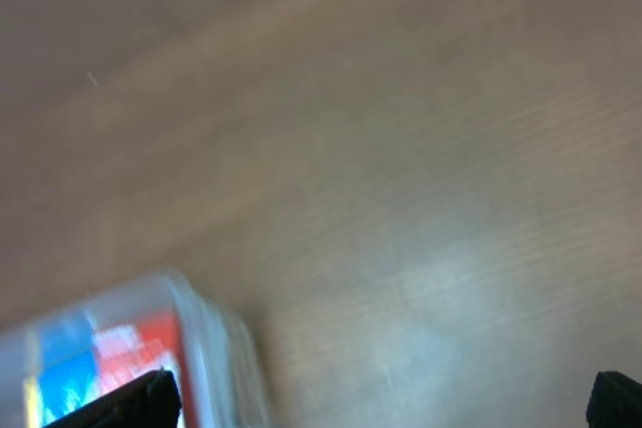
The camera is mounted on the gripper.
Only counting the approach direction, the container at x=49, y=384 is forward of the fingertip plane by twenty centimetres.
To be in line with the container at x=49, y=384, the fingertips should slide twenty-seven centimetres to the left.
